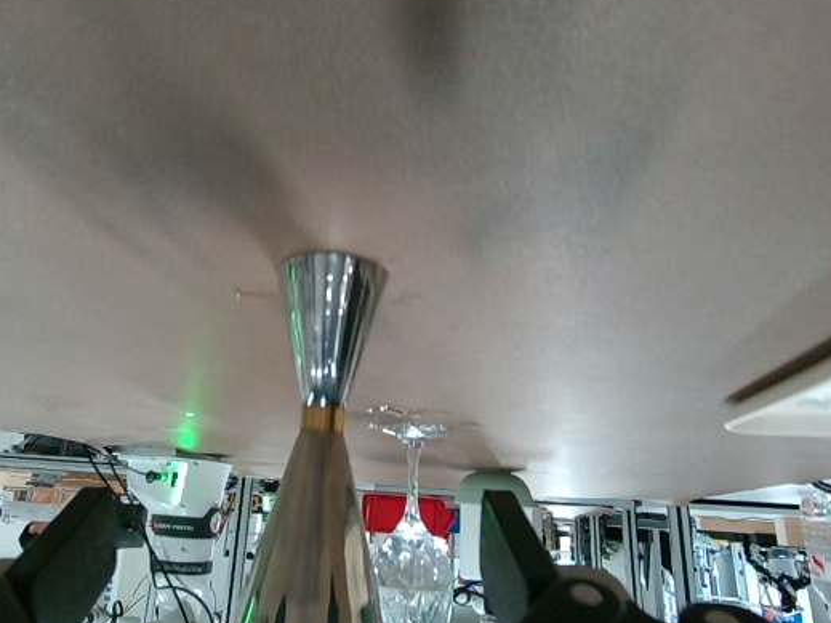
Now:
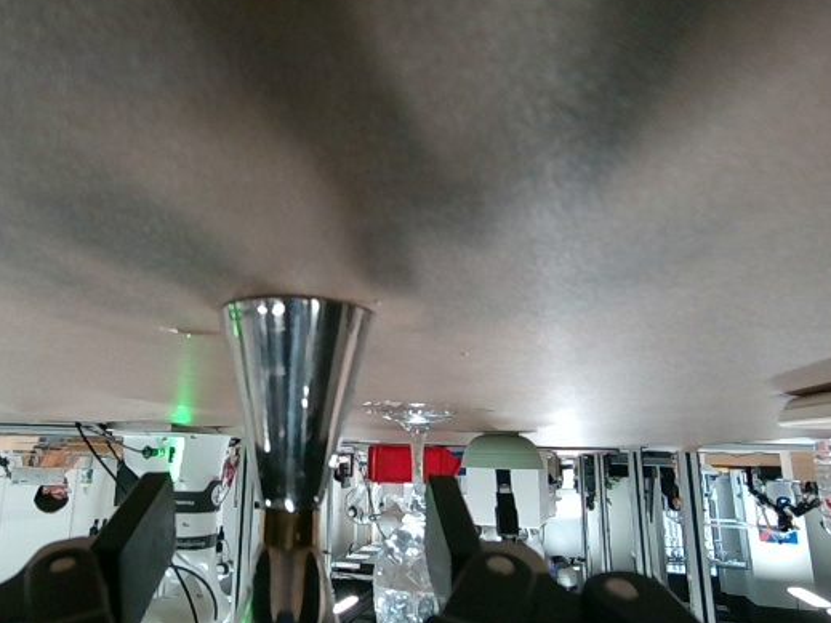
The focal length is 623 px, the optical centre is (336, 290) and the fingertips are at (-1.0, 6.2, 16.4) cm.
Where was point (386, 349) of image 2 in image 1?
[396, 321]
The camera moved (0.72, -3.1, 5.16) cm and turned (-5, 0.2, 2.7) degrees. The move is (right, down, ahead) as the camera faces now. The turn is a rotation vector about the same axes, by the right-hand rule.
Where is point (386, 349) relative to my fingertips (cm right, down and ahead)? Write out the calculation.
In image 1: (396, 321)
Lens distortion: small
With the camera's turn undone = (396, 321) rotated by (5, -0.2, -2.7) degrees = (394, 264)
Shift in y = 264 - 349 = -85 px
Pixels from centre = 264 - 290 = -26 px
Depth = (focal length * move down - pixels from centre * move ahead) / shift = (623 * (-3.1) - (-26) * 5.16) / (-85) = (-1931.3 - (-134.16)) / (-85) = -1797.14 / (-85) = 21.1 cm
Right of the camera = (x - centre x) * depth / focal length = (386 - 336) * 21.1 / 623 = 1.7 cm
Down from the camera = (y - centre y) * depth / focal length = (349 - 290) * 21.1 / 623 = 2.0 cm
From the fingertips = (right, down, depth) - fingertips = (1.7, 2.0, 21.1) - (-1.0, 6.2, 16.4) = (2.7, -4.2, 4.7) cm
Between the fingers? no
